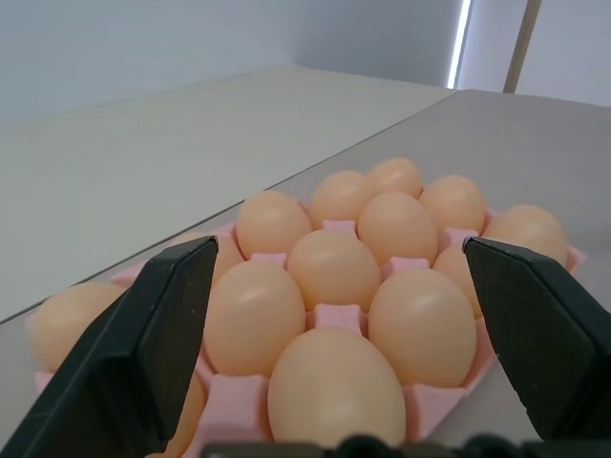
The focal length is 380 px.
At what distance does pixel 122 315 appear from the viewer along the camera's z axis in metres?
0.065

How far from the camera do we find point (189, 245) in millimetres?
92

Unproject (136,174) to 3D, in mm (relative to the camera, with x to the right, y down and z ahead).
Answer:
(-154, -51, 339)

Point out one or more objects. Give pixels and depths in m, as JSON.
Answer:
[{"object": "egg", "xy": [334, 386], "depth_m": 0.101}]

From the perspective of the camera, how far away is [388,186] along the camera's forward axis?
0.234 m

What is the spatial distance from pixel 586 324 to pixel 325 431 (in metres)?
0.066

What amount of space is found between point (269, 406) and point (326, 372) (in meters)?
0.021

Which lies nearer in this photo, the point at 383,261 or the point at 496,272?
the point at 496,272

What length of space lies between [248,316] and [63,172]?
0.306m

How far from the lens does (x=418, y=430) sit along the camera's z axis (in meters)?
0.109

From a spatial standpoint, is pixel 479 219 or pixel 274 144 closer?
pixel 479 219

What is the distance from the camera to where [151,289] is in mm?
70

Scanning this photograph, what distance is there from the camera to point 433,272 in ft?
0.469

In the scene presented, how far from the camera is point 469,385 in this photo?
0.126m

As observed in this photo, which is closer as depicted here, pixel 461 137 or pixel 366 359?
pixel 366 359

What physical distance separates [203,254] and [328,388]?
4.9 cm

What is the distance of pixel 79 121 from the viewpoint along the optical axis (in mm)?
481

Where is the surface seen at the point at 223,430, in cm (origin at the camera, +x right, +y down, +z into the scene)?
(-2.5, 6.1, 11.2)
